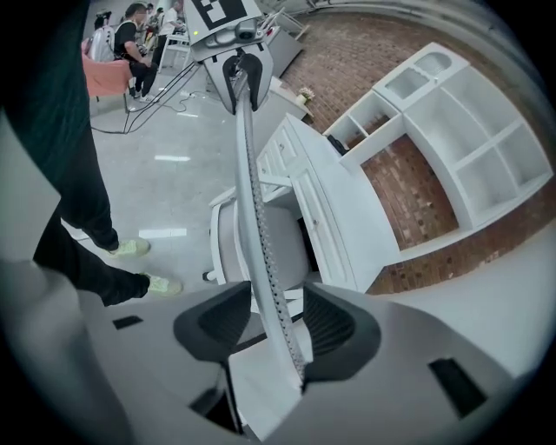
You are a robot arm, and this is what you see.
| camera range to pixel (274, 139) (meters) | 0.785 |
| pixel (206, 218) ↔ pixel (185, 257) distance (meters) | 0.329 |
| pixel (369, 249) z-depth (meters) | 0.529 |
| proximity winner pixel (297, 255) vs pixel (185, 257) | pixel (185, 257) |
